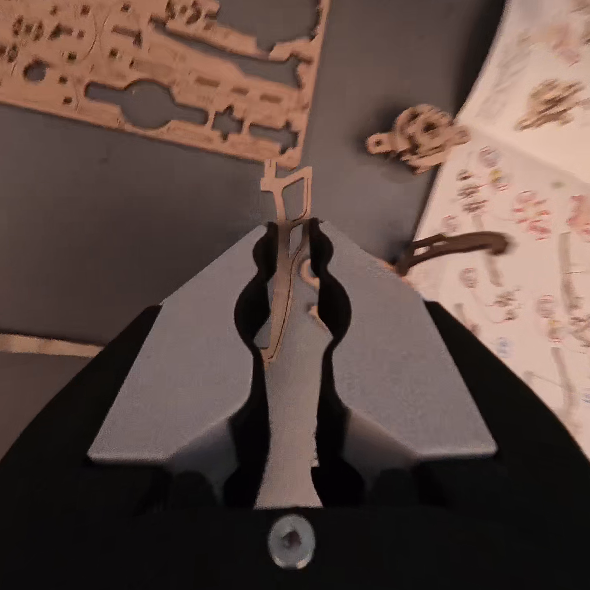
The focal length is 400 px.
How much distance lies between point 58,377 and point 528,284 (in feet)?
0.749

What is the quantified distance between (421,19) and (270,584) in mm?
254

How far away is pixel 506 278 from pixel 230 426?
0.186m

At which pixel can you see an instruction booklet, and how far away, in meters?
[571,143], 0.209 meters

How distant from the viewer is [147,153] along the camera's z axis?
7.14 inches

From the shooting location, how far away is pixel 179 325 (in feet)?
0.297

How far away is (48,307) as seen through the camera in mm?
172

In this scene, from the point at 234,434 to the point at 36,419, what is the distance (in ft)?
0.113

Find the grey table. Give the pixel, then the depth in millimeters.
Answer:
(25, 247), 171 millimeters

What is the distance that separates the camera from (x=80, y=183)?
0.578 feet

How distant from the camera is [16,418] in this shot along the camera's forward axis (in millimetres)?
169

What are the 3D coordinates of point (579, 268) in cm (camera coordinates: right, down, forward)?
(15.4, -1.6, 21.6)

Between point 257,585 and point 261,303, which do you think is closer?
point 257,585

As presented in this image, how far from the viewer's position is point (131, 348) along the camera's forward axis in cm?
8.5

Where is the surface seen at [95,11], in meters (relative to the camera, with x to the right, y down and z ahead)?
(-0.093, -0.134, 0.177)

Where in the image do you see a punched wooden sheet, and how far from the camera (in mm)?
(111, 13), 178 mm

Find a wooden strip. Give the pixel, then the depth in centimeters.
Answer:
[10, 340], 16.6 centimeters

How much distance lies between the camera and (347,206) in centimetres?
19.7

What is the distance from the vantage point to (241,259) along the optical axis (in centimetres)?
11.2
